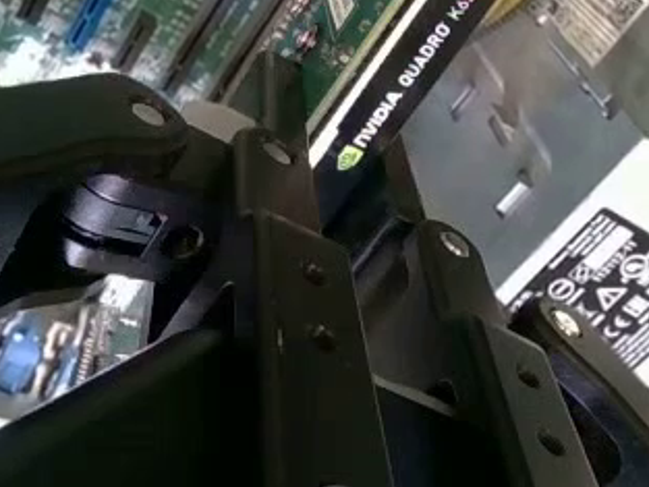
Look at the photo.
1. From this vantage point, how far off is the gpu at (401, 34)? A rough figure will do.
0.12 m
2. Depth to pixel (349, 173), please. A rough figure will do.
0.13 m
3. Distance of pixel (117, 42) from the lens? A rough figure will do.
0.32 m
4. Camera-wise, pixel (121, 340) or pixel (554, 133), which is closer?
Pixel (554, 133)
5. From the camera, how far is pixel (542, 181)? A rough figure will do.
0.23 m
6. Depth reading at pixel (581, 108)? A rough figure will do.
0.23 m
